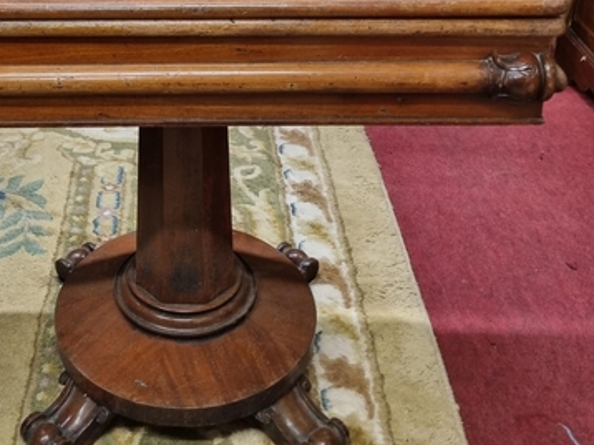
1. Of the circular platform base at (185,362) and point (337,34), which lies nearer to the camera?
point (337,34)
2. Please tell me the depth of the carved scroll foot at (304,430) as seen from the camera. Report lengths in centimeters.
206.4 centimeters
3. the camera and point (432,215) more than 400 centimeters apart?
no
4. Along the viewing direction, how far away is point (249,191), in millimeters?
2755 millimeters
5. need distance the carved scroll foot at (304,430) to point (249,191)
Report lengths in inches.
30.9 inches
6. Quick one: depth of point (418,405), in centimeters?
218.3 centimeters
